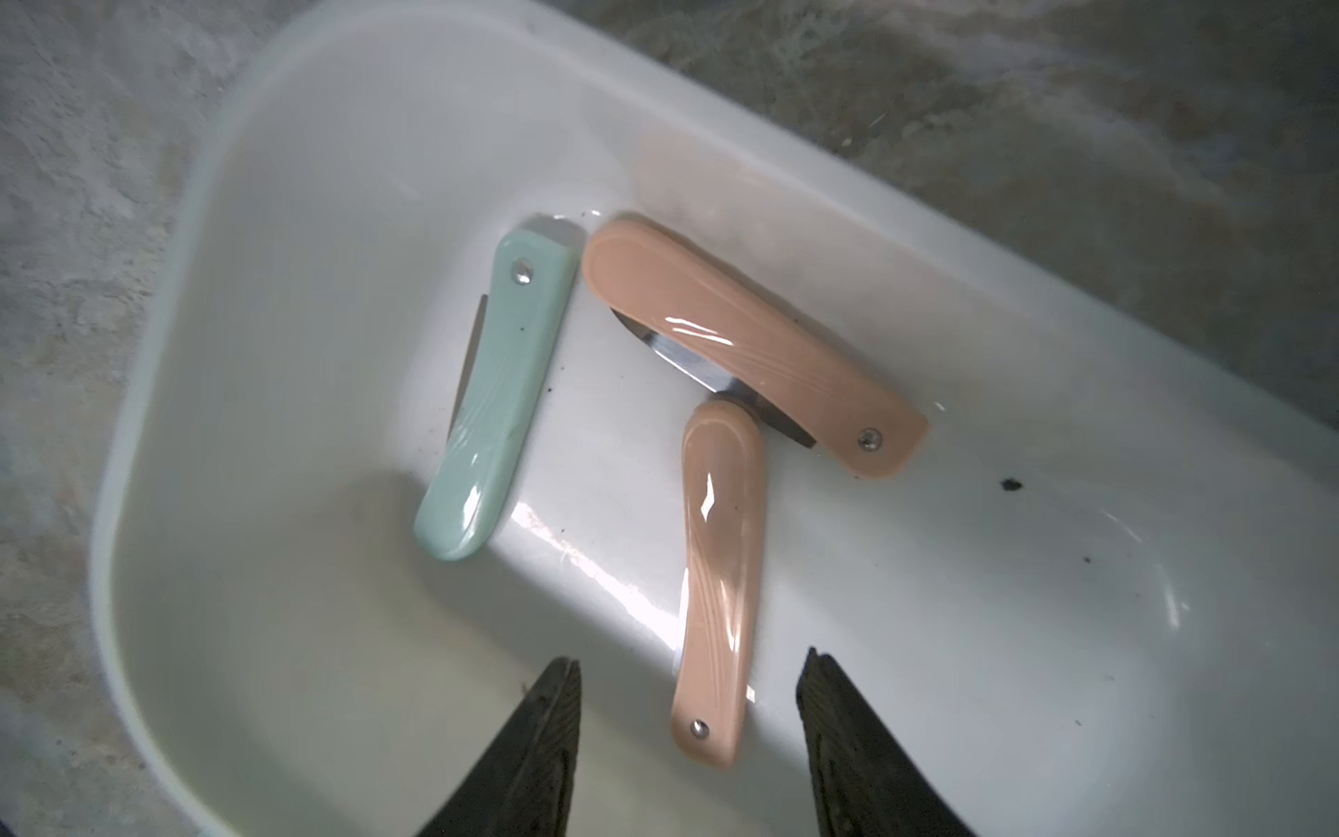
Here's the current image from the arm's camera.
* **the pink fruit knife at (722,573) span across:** 2.1 centimetres
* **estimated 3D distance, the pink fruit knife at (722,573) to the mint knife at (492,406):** 8.0 centimetres
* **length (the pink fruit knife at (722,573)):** 10.3 centimetres
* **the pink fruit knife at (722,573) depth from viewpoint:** 13.2 centimetres
